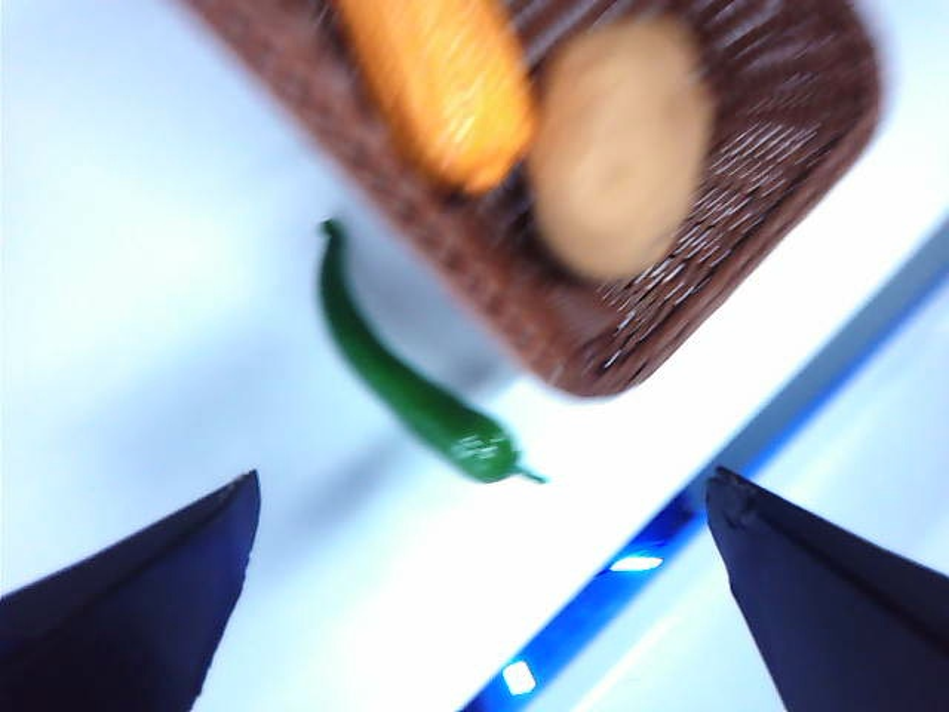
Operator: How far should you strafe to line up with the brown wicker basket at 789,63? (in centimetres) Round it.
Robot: 14 cm right
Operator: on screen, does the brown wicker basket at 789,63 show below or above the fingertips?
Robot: above
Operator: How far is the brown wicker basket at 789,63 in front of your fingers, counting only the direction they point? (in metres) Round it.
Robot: 0.23 m
